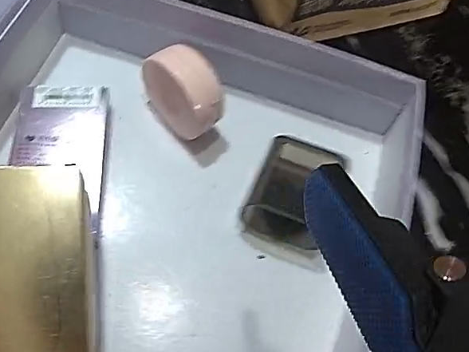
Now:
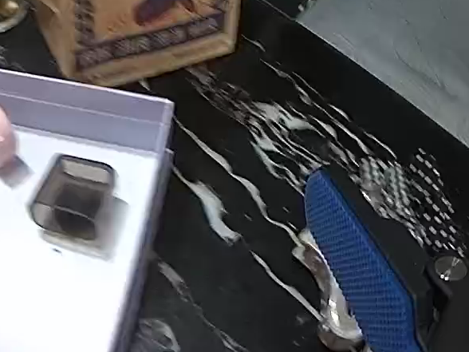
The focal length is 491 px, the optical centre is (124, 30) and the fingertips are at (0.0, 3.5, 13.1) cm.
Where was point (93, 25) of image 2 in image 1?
out of view
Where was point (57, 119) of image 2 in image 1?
[268, 81]
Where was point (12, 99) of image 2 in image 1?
[214, 50]
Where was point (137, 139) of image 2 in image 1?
[371, 120]
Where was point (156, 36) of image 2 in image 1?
out of view
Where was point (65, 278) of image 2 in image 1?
[269, 295]
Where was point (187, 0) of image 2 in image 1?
out of view
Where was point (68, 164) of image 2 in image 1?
[288, 147]
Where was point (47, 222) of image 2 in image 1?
[253, 219]
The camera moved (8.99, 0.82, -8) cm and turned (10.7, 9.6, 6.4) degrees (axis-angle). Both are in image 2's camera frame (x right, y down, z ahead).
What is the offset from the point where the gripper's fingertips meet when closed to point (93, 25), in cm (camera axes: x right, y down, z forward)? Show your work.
Same point in image 1: out of view, so can't triangulate
Estimated depth ~ 35.6 cm
Right of the camera = (x - centre x) * depth / focal length = (93 - 124) * 35.6 / 491 = -2.2 cm
Down from the camera = (y - centre y) * depth / focal length = (25 - 30) * 35.6 / 491 = -0.4 cm
Offset = (right, down, depth) - fingertips = (-2.2, -0.4, 35.6) - (0.0, 3.5, 13.1) = (-2.2, -3.9, 22.5) cm
Would the fingertips close on that exact spot? no
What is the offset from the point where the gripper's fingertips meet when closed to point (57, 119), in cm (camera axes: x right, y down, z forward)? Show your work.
Same point in image 1: (268, 81)
Lens distortion: small
With the camera's turn undone = (268, 81) rotated by (-10.7, -9.6, -6.4) degrees = (195, 161)
Shift in x = 195 - 57 = 138 px
Pixels from centre = 195 - 124 = 71 px
Depth = (focal length * move right - pixels from centre * move ahead) / shift = (491 * 8.99 - 71 * (-8)) / 138 = (4414.09 - (-568)) / 138 = 4982.09 / 138 = 36.1 cm
Right of the camera ~ -5.0 cm
Down from the camera ~ 6.7 cm
Offset = (right, down, depth) - fingertips = (-5.0, 6.7, 36.1) - (0.0, 3.5, 13.1) = (-5.0, 3.2, 23.0) cm
Would the fingertips close on that exact spot? no
